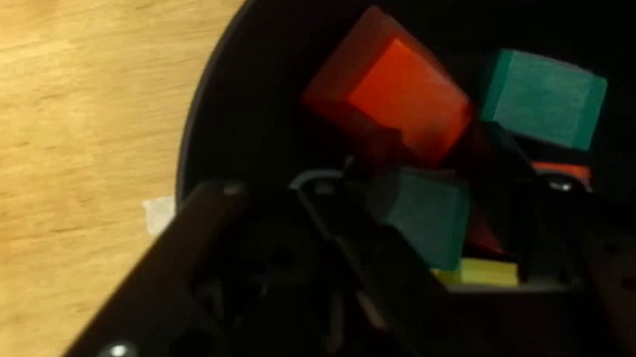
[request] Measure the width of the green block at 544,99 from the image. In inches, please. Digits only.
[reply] 1.4
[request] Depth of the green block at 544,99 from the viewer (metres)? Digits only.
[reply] 0.176
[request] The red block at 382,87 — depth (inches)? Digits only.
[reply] 6.3
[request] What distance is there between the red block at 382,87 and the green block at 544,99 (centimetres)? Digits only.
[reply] 5.4
